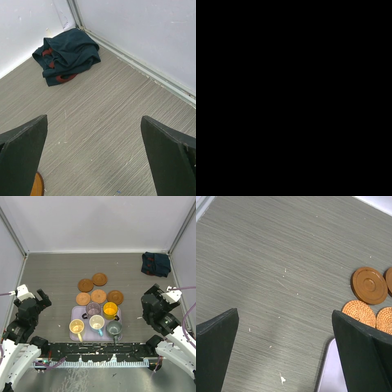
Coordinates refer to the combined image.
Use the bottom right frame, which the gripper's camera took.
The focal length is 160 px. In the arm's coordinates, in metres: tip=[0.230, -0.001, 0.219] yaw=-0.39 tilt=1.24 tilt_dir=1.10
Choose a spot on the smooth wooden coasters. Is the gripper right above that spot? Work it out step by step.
Smooth wooden coasters: pixel (368, 285)
Spot straight below the gripper: (262, 334)
Offset right in the picture: about 0.281 m
Offset up in the picture: about 0.139 m
Picture right, in the arm's axes = (cos(yaw), sin(yaw)) = (cos(-0.39), sin(-0.39)) = (0.925, -0.380)
Picture up, in the arm's axes = (-sin(yaw), cos(yaw)) = (0.380, 0.925)
Move = offset right * picture right + offset up * picture up = 0.281 * (0.925, -0.380) + 0.139 * (0.380, 0.925) = (0.313, 0.022) m
New position = tip + move = (0.230, -0.001) + (0.313, 0.022) = (0.543, 0.021) m
Distance to move = sqrt(0.313^2 + 0.022^2) = 0.314 m
Lined up (within 0.02 m)? 0.314 >= 0.02, so no
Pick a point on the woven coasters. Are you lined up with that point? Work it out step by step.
Woven coasters: pixel (358, 312)
Spot straight below the gripper: (262, 334)
Offset right in the picture: about 0.237 m
Offset up in the picture: about 0.058 m
Picture right, in the arm's axes = (cos(yaw), sin(yaw)) = (cos(-0.39), sin(-0.39)) = (0.925, -0.380)
Picture up, in the arm's axes = (-sin(yaw), cos(yaw)) = (0.380, 0.925)
Move = offset right * picture right + offset up * picture up = 0.237 * (0.925, -0.380) + 0.058 * (0.380, 0.925) = (0.241, -0.036) m
New position = tip + move = (0.230, -0.001) + (0.241, -0.036) = (0.471, -0.037) m
Distance to move = sqrt(0.241^2 + (-0.036)^2) = 0.244 m
Lined up (within 0.02 m)? 0.244 >= 0.02, so no
